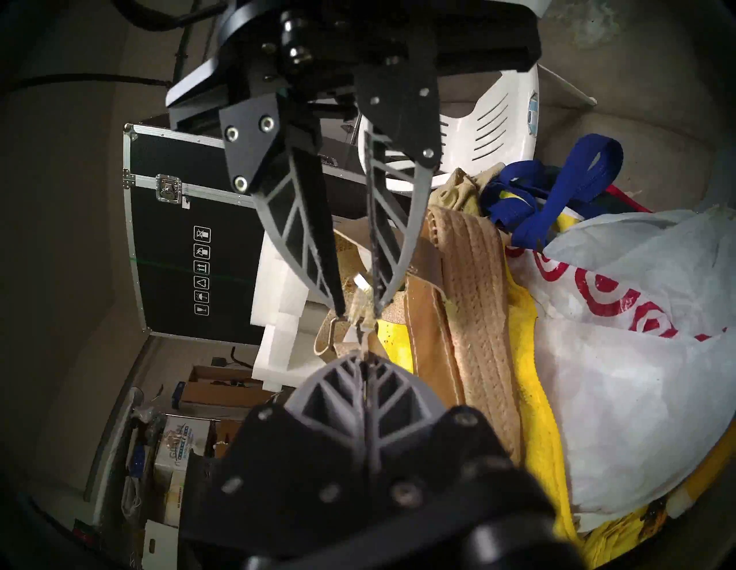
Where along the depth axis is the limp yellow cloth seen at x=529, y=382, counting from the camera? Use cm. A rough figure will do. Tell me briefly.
16 centimetres.
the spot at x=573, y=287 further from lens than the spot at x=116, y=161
No.
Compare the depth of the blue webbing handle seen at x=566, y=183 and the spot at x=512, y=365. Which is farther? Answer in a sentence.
My answer is the blue webbing handle seen at x=566, y=183.
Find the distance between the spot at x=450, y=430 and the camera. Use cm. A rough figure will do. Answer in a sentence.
I'd estimate 7 centimetres.
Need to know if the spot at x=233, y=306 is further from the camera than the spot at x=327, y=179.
Yes.
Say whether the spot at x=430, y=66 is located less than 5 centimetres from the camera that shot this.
No.
